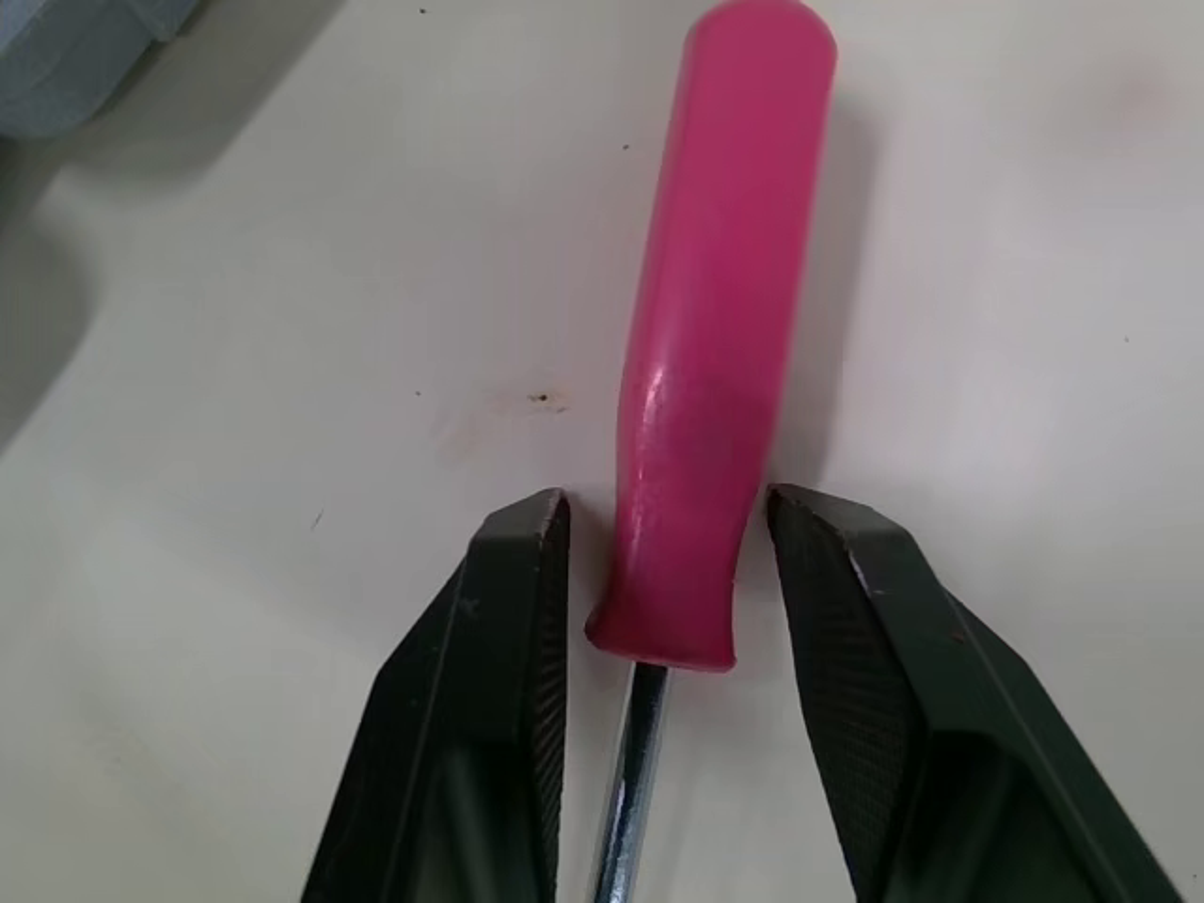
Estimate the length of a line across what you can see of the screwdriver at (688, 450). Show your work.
Actual span: about 1.9 cm
Endpoints: (619, 438), (763, 463)
Apparent span = sqrt((763 - 619)^2 + (463 - 438)^2) = 146 px
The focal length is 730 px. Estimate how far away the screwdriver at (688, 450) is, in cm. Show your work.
Depth = focal length * actual span / apparent span = 730 * 1.9 / 146 = 9.5 cm
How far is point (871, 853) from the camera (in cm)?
6.6
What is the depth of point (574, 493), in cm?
9.8
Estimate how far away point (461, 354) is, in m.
0.10
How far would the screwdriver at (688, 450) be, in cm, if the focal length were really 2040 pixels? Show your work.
Depth = focal length * actual span / apparent span = 2040 * 1.9 / 146 = 26.5 cm
